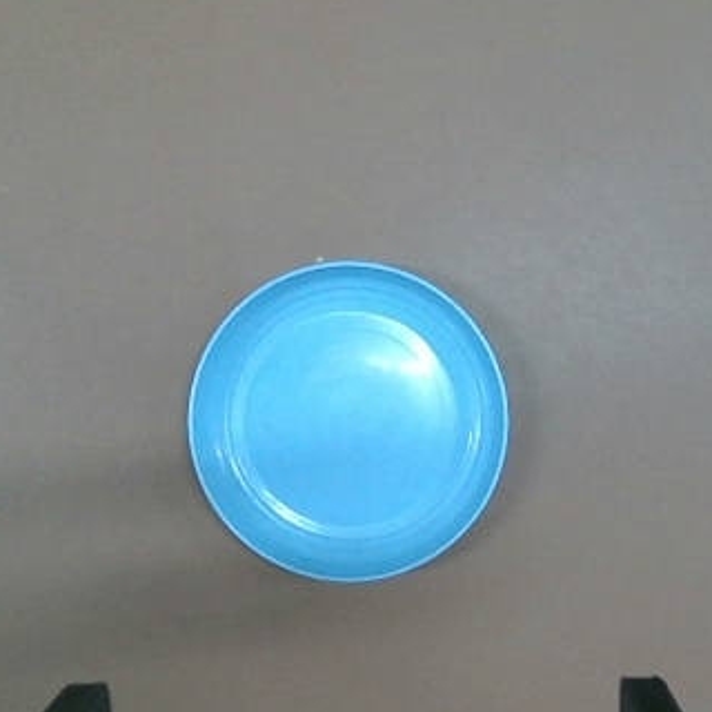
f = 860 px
Q1. Is the breadth of the plate smaller than 40 cm?
a. Yes
b. No
A1. a

Q2. The plate — depth?
a. 25 cm
b. 55 cm
A2. b

